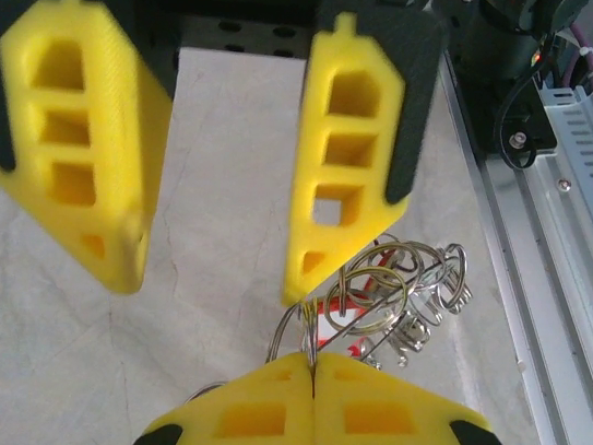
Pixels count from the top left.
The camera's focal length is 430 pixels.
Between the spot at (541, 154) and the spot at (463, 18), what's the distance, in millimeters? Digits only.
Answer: 162
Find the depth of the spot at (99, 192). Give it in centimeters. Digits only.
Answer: 9.0
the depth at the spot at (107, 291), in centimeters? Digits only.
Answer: 31.4
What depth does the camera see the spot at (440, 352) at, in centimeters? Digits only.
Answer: 29.1
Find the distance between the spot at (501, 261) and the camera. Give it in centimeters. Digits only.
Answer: 31.7
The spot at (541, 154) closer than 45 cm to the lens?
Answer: Yes
